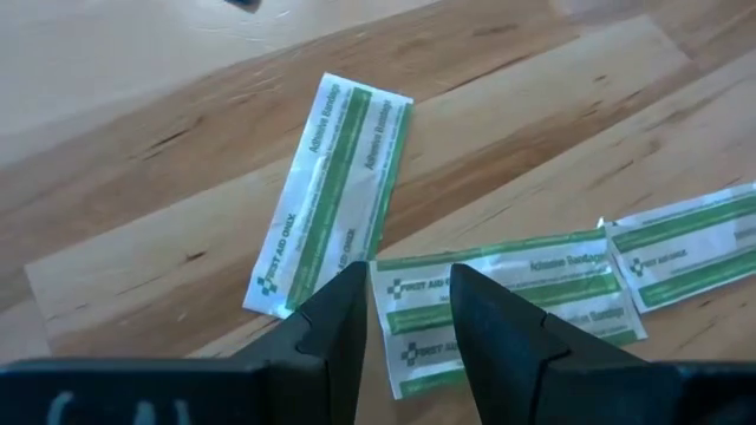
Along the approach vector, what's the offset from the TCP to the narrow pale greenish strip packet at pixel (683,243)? About 39 millimetres along the axis.
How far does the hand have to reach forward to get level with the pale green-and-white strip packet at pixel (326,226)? 22 millimetres from the fingertips.
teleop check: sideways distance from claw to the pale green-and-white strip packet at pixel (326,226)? 28 millimetres to the left, roughly.
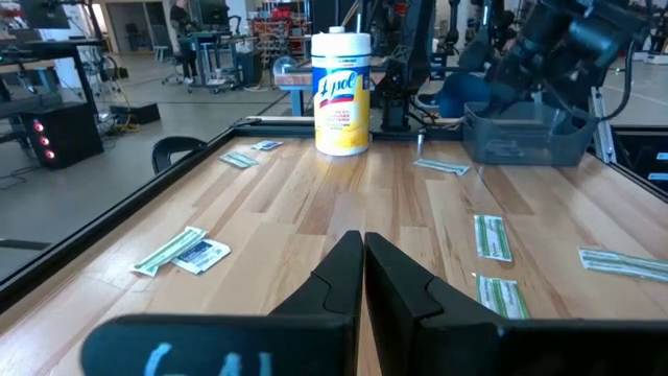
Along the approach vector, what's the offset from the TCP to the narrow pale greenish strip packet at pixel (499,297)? About 164 millimetres along the axis.
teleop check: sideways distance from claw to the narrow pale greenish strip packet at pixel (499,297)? 140 millimetres to the right, roughly.
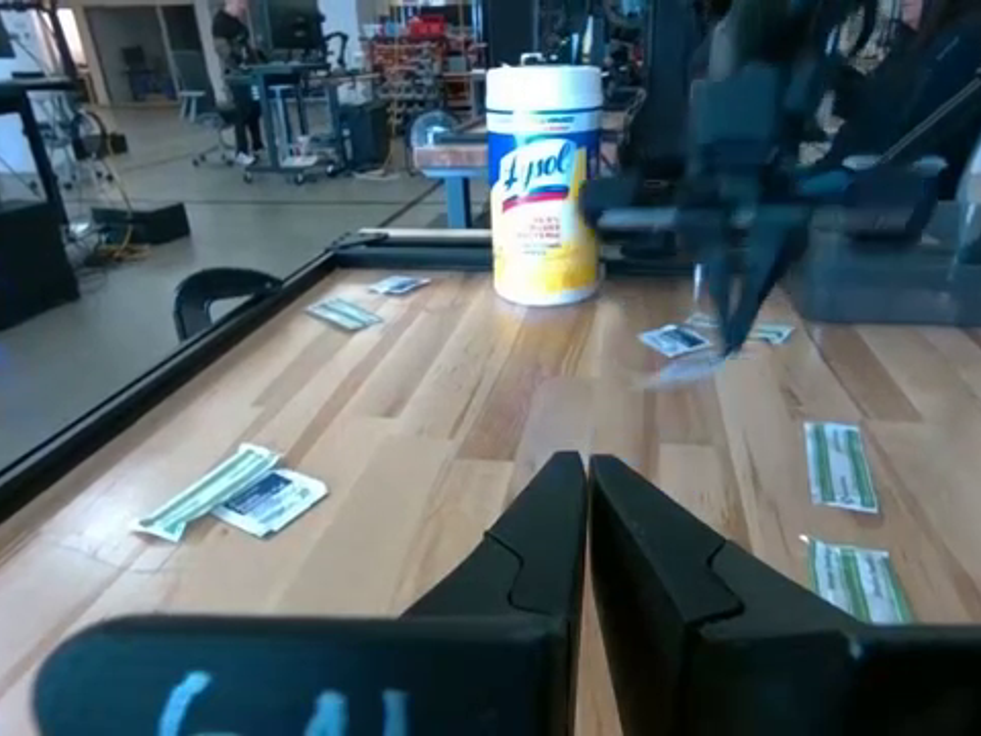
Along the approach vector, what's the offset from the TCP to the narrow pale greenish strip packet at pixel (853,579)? About 166 millimetres along the axis.
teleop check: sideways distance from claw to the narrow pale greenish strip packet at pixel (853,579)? 141 millimetres to the right, roughly.
